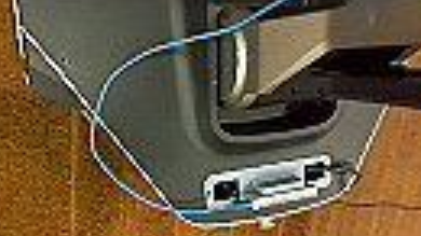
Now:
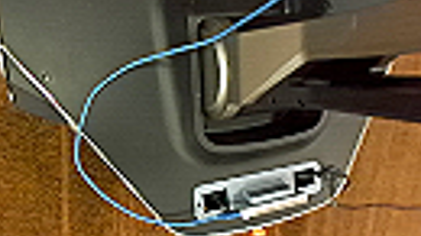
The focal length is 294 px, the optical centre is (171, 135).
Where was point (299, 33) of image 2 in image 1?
[323, 22]
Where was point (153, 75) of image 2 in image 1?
[171, 63]
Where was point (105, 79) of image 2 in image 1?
[121, 66]
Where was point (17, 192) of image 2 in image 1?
[27, 177]
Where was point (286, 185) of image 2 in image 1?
[297, 178]
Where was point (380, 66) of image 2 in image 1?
[399, 60]
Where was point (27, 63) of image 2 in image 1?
[46, 46]
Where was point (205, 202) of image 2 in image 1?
[215, 191]
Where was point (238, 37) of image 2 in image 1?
[259, 25]
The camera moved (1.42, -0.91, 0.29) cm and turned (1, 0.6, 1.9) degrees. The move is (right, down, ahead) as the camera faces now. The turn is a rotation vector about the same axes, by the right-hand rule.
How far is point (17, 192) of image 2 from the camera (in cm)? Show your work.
In image 1: (27, 177)
Lens distortion: small
Corrected for the turn = (27, 177) rotated by (-1, -0.6, -1.9) degrees = (24, 187)
Shift in x = 24 - 17 = 7 px, too small to triangulate
Depth ≈ 64.7 cm
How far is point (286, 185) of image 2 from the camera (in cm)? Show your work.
In image 1: (297, 178)
Lens distortion: small
Corrected for the turn = (297, 178) rotated by (-1, -0.6, -1.9) degrees = (295, 179)
Shift in x = 295 - 286 = 9 px, too small to triangulate
Depth ≈ 43.0 cm
